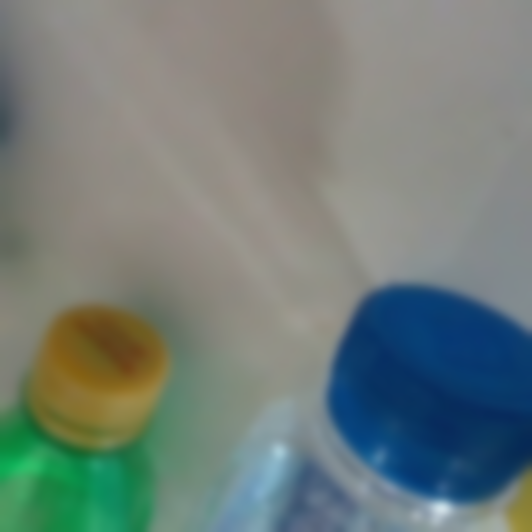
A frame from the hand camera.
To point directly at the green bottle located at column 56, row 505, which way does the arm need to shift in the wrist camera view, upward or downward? In the picture, down.
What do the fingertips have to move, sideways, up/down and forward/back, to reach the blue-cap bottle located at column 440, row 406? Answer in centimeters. Roughly 2.9 cm to the right, 2.1 cm up and 0.7 cm back.
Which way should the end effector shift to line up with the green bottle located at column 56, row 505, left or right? Left!
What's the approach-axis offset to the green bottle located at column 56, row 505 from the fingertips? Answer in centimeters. It's 2.5 cm.
